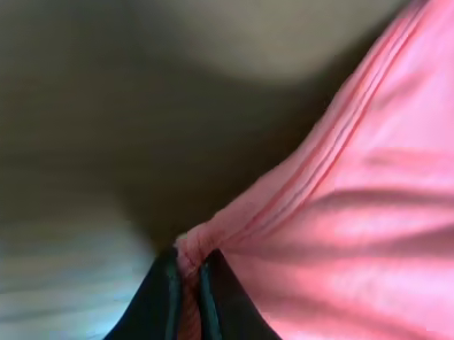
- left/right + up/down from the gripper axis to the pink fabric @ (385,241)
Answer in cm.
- 8.9 centimetres to the right; 4.4 centimetres down.
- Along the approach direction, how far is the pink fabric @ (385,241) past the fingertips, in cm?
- 5.8 centimetres.
